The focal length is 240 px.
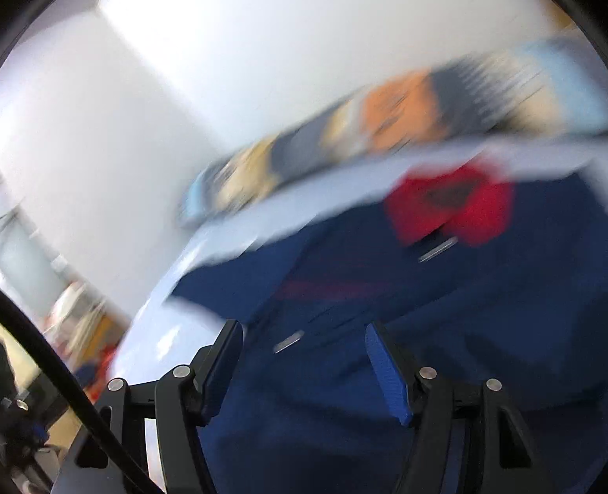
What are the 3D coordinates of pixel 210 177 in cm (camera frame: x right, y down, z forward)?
(-35.7, -27.0, 85.4)

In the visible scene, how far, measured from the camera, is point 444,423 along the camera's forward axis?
44 mm

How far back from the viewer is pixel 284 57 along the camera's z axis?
80.0 centimetres

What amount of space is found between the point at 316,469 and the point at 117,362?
3.006ft

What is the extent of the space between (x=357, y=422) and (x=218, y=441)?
0.572ft

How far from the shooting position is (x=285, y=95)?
3.128 feet

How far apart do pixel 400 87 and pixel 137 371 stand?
94.8 centimetres

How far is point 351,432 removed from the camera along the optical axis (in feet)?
0.488

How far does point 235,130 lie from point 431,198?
1200mm

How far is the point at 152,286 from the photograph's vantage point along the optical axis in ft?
3.071

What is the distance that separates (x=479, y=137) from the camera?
0.330m

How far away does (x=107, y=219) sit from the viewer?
0.819 meters

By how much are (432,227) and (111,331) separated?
133.8 centimetres

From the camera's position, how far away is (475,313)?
0.498 ft

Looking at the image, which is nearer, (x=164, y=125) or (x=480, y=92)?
(x=480, y=92)

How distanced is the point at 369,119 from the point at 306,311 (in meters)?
0.394

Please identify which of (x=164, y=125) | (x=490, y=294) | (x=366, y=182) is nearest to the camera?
(x=490, y=294)

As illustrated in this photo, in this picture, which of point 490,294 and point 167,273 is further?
point 167,273

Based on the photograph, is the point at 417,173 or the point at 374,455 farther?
the point at 417,173

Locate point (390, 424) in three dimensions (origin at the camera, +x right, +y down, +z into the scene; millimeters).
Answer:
(66, 132, 138)

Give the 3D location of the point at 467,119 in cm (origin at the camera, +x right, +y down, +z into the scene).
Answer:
(28.0, -22.7, 30.7)

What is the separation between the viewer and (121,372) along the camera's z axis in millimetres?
549

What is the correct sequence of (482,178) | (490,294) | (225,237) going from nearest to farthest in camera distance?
(490,294), (482,178), (225,237)
